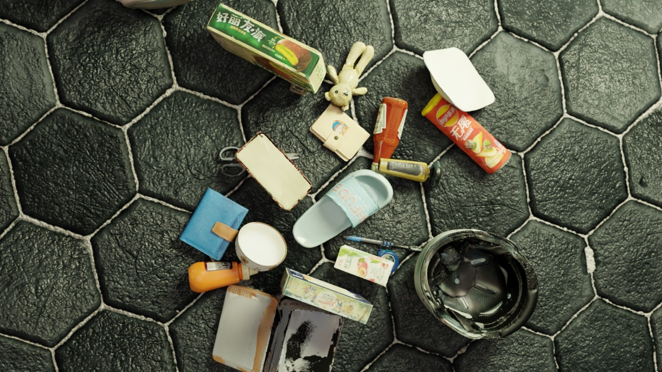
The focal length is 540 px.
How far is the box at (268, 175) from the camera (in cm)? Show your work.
Edge pixels: (247, 142), (301, 199)
Actual size parallel to the image plane ≈ 17.0 cm
Apparent size = √((301 - 247)² + (199 - 142)²) = 79 px
Depth = focal length · actual size / apparent size = 540 · 17.0 / 79 = 116.2 cm
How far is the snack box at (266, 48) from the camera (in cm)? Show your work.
Edge pixels: (207, 22), (323, 80)
Actual size parallel to the image plane ≈ 26.9 cm
Apparent size = √((323 - 207)² + (80 - 22)²) = 130 px
Depth = focal length · actual size / apparent size = 540 · 26.9 / 130 = 111.7 cm
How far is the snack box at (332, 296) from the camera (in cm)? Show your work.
Edge pixels: (281, 279), (370, 313)
Actual size parallel to the image plane ≈ 20.3 cm
Apparent size = √((370 - 281)² + (313 - 279)²) = 95 px
Depth = focal length · actual size / apparent size = 540 · 20.3 / 95 = 115.4 cm
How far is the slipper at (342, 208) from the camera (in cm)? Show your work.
Edge pixels: (295, 240), (385, 177)
Actual size parallel to the image plane ≈ 24.0 cm
Apparent size = √((385 - 295)² + (240 - 177)²) = 110 px
Depth = focal length · actual size / apparent size = 540 · 24.0 / 110 = 117.8 cm
